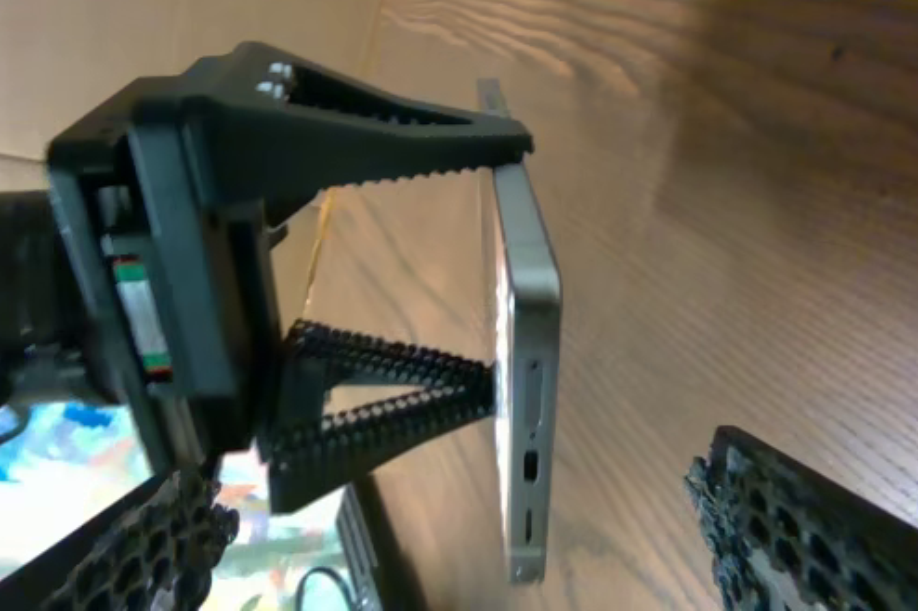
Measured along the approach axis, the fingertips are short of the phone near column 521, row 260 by 1.1 in.
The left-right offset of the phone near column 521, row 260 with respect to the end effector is 0.6 in to the right.
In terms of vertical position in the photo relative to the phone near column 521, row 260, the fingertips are further down.
